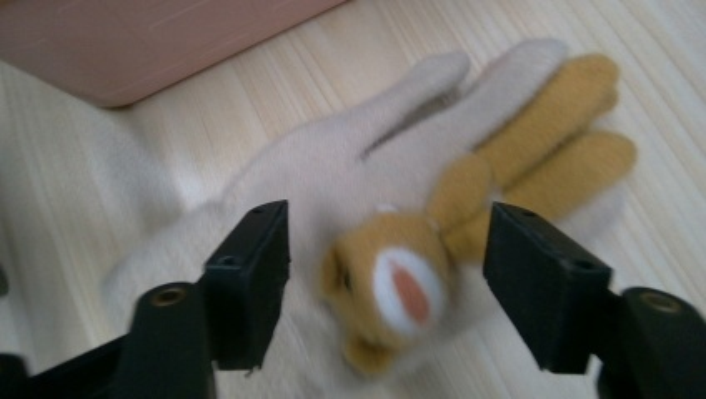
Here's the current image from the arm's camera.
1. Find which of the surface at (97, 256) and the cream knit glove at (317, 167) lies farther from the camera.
The surface at (97, 256).
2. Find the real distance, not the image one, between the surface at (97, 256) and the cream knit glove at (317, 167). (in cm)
Around 11.2 cm, point to point.
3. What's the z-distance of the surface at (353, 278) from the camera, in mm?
Approximately 124 mm.
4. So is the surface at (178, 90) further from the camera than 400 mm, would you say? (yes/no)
no
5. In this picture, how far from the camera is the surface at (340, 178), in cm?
Approximately 13.6 cm.
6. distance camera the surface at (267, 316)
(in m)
Approximately 0.079 m.
